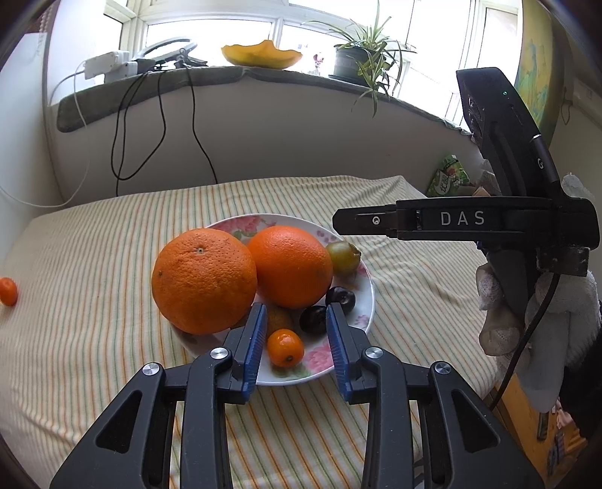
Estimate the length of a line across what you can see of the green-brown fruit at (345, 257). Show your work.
Physical size ≈ 3.2 cm
Edges: (340, 240), (351, 275)
Size in pixels = √((351 − 340)² + (275 − 240)²) = 37 px
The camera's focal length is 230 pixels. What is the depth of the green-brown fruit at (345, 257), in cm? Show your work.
Depth = focal length × physical size ÷ size in pixels = 230 × 3.2 ÷ 37 = 19.9 cm
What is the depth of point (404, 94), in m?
1.237
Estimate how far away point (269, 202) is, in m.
0.329
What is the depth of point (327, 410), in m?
0.139
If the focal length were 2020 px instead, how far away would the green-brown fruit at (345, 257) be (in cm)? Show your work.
Depth = focal length × physical size ÷ size in pixels = 2020 × 3.2 ÷ 37 = 174.7 cm
